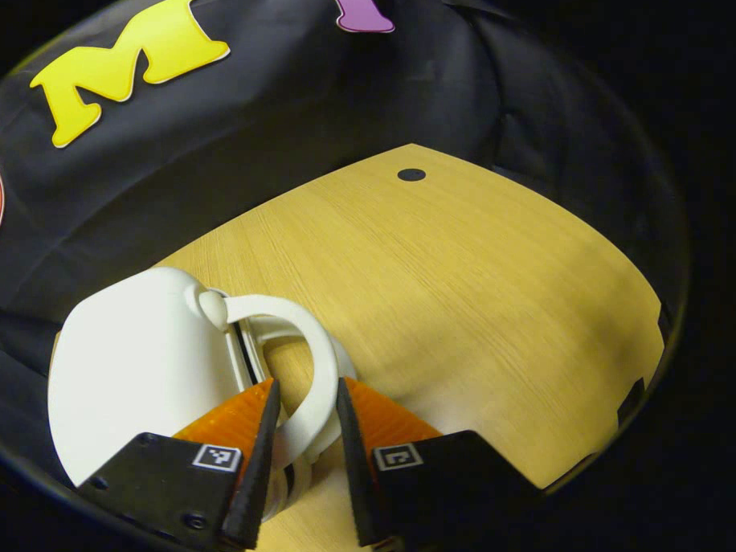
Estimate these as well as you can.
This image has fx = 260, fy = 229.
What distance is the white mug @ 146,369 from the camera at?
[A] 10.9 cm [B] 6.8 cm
A
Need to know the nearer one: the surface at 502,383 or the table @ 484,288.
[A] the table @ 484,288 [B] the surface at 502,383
B
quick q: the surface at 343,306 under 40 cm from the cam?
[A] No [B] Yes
B
